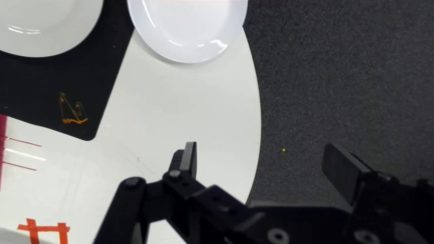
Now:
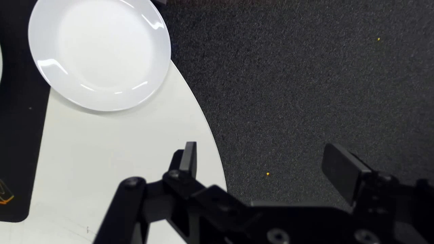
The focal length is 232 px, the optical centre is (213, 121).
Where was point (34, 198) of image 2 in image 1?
[102, 124]
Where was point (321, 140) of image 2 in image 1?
[344, 129]
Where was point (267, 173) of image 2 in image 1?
[283, 149]
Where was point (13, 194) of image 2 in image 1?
[87, 117]
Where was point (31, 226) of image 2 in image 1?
[96, 147]
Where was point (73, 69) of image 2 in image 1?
[156, 17]
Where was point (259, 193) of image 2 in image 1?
[271, 166]
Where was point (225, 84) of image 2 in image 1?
[264, 55]
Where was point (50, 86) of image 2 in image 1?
[134, 28]
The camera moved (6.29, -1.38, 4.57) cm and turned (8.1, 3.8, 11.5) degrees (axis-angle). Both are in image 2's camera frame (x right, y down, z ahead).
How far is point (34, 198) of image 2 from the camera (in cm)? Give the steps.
Match in image 1: (102, 124)
Lens distortion: small
Corrected for the turn = (102, 124) rotated by (-8.1, -3.8, -11.5) degrees = (87, 183)
Parallax in x = 87 − 34 = 53 px
Pixels from centre = 87 − 213 = -126 px
Depth = (focal length × move right − pixels from centre × move ahead) / parallax = (232 × 6.29 − (-126) × 4.57) / 53 = (1459.28 − (-575.82)) / 53 = 2035.1 / 53 = 38.4 cm
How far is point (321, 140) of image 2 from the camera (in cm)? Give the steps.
Match in image 1: (344, 129)
Lens distortion: small
Corrected for the turn = (344, 129) rotated by (-8.1, -3.8, -11.5) degrees = (328, 137)
Parallax in x = 328 − 321 = 7 px, too small to triangulate
Depth ≈ 143.8 cm
